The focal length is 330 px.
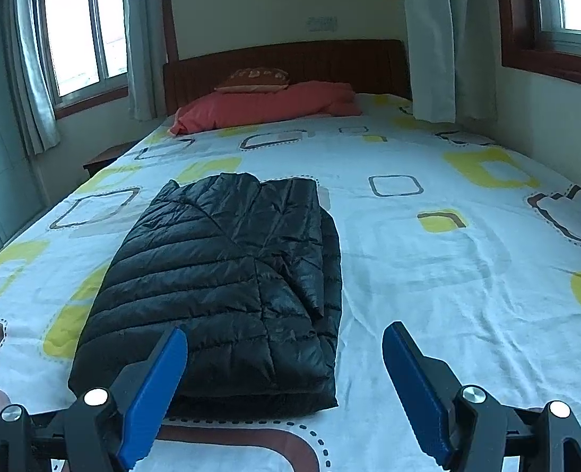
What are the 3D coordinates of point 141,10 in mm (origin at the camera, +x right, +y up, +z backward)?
(-879, 1357, -1463)

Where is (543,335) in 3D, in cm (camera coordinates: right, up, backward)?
(28.0, -10.7, -27.0)

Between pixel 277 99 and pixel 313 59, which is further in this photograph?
pixel 313 59

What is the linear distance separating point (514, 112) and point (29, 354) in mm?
1271

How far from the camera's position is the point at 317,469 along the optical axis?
0.696 feet

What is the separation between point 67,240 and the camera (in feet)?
1.806

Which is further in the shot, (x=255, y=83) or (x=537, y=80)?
(x=255, y=83)

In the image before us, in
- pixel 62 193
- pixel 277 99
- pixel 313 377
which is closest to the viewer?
pixel 313 377

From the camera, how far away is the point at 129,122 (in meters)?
1.937

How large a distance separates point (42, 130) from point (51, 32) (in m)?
0.835

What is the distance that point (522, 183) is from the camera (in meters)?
0.582

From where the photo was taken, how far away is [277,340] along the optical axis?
0.759 feet

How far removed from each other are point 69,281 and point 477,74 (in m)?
1.236

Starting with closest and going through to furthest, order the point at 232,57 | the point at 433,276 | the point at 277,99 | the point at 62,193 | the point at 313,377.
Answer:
1. the point at 313,377
2. the point at 433,276
3. the point at 277,99
4. the point at 232,57
5. the point at 62,193

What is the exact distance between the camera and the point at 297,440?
240mm

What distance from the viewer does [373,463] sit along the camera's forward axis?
211 millimetres

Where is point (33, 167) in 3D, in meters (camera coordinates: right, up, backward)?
(-2.107, 0.589, -2.045)

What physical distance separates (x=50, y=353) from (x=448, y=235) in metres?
0.570

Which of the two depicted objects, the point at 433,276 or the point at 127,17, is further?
the point at 127,17

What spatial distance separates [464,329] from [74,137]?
2.587 meters

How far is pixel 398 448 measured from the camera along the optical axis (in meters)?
0.218

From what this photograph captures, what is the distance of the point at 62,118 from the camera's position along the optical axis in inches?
75.18

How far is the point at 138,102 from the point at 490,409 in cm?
212.1
